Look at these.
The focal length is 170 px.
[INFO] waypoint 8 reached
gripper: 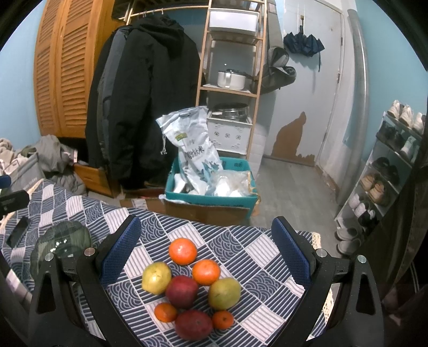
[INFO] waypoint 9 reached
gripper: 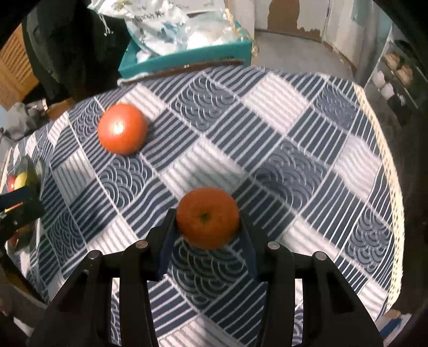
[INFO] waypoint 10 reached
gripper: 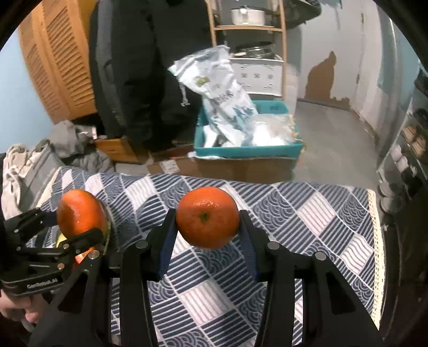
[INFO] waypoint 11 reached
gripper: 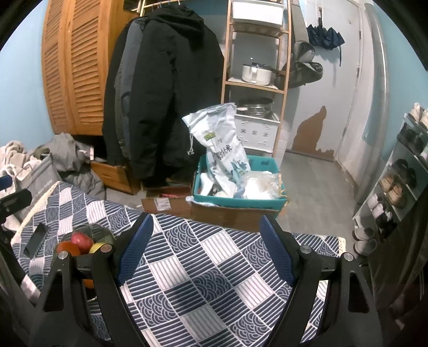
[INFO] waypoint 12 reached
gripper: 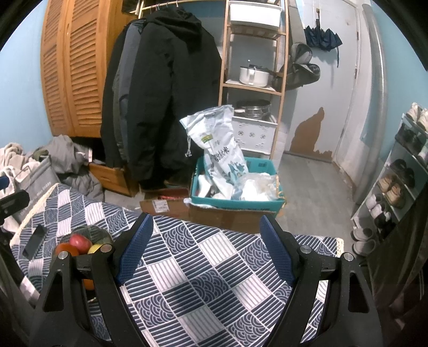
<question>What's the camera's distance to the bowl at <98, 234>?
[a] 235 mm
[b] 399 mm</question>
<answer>[b] 399 mm</answer>
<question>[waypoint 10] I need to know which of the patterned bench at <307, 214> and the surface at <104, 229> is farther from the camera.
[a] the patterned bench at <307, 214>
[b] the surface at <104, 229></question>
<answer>[a] the patterned bench at <307, 214></answer>
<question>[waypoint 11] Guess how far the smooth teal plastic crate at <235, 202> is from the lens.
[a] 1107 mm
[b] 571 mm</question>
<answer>[b] 571 mm</answer>
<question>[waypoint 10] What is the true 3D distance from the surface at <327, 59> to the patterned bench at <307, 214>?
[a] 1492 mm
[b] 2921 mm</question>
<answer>[a] 1492 mm</answer>
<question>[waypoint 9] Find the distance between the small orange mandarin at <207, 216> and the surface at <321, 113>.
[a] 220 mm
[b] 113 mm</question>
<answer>[a] 220 mm</answer>
